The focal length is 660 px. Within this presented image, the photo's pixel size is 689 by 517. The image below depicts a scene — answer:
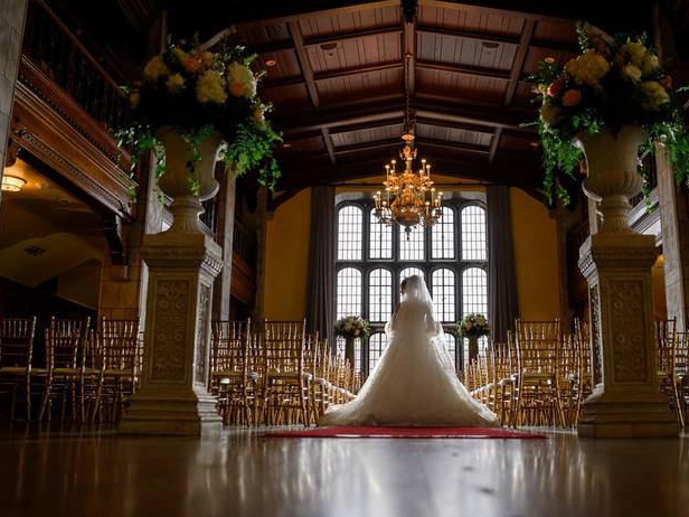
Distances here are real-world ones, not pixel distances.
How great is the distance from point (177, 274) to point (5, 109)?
11.1 ft

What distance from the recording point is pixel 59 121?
728 cm

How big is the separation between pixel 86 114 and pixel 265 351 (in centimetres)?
355

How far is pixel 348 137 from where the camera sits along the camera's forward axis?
1580 centimetres

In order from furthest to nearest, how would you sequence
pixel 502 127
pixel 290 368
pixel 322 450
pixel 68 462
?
pixel 502 127 → pixel 290 368 → pixel 322 450 → pixel 68 462

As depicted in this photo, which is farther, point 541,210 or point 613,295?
point 541,210

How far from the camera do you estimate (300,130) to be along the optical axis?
14201 millimetres

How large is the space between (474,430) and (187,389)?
2397 millimetres

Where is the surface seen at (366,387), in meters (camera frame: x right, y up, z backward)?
(0.21, -1.22, -6.29)

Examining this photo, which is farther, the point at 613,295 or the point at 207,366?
the point at 207,366

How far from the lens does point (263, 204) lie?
1647cm

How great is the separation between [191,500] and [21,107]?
21.8 ft

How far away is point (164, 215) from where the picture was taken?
985 cm

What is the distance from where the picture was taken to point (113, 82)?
8631 mm

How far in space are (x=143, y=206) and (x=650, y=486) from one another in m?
8.75

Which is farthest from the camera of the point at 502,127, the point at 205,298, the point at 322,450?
the point at 502,127

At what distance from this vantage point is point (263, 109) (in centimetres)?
408

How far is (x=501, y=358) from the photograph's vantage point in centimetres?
833

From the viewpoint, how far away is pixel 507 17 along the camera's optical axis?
412 inches

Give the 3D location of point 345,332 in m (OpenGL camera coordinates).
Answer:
(0.03, -1.55, -13.91)

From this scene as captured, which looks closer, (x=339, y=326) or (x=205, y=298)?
(x=205, y=298)

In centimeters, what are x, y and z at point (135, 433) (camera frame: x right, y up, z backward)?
(-110, -93, -362)

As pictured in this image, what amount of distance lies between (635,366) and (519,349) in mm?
3274
